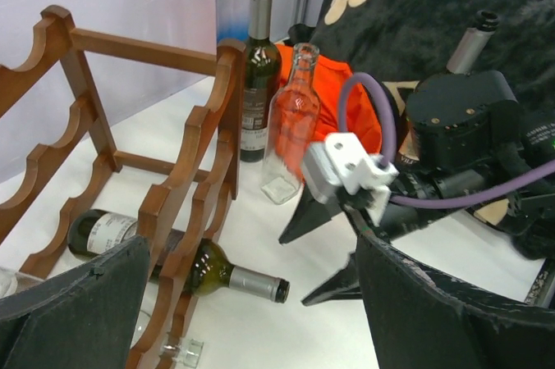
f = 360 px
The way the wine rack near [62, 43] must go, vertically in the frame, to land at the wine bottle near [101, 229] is down.
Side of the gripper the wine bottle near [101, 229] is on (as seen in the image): left
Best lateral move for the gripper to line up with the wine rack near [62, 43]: left.
